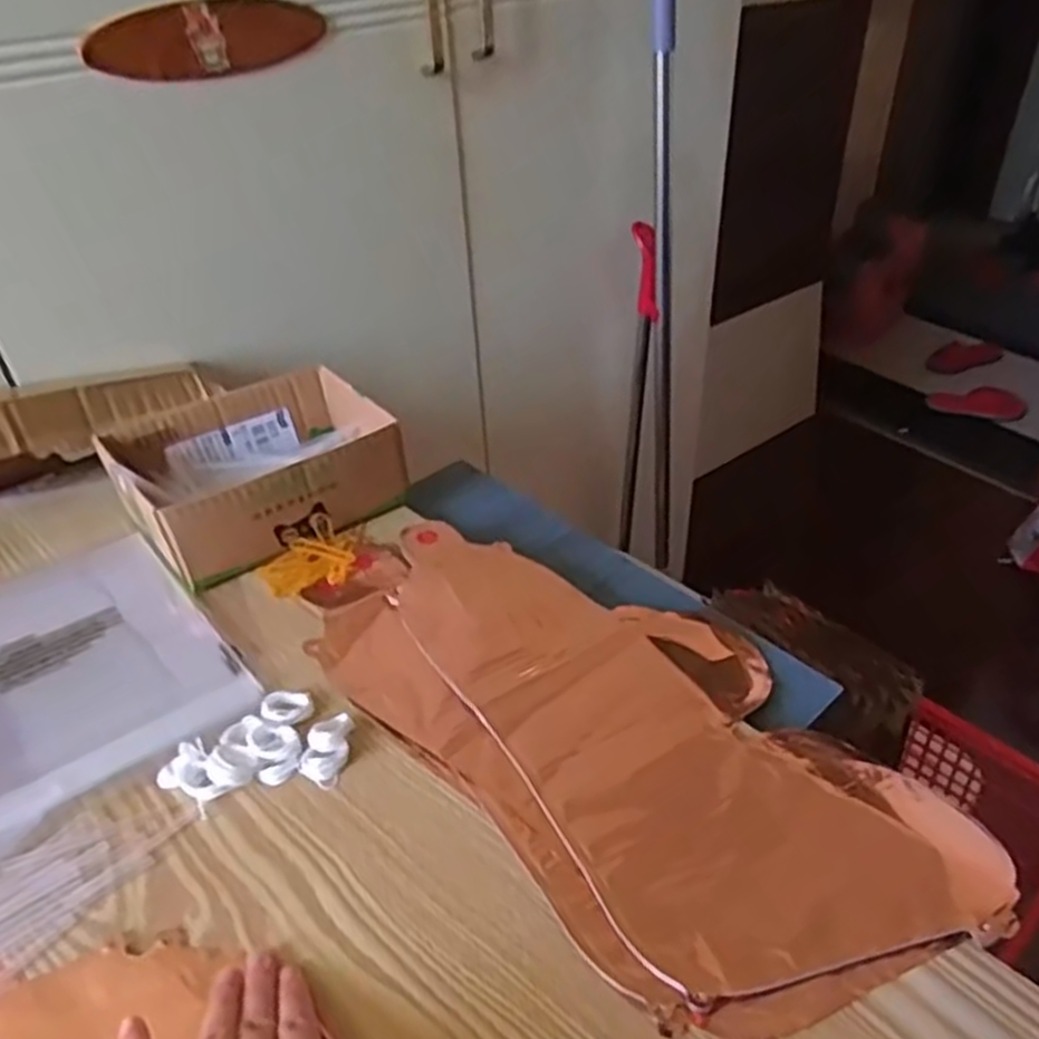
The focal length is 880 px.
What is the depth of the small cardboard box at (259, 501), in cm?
66.0
